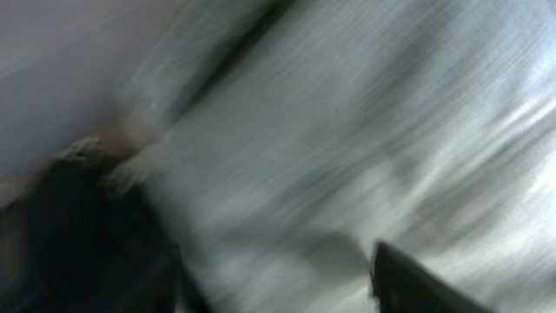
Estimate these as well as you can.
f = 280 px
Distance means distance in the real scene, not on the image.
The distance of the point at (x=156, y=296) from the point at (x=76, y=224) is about 7.3 cm.
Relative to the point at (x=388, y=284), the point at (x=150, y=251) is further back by 4.6 cm.
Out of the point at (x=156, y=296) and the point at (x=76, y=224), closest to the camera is the point at (x=156, y=296).
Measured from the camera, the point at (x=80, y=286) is 12.1 cm away.
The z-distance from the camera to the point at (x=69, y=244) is 12.2 cm.
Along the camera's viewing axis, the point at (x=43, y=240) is 12.2 cm out.
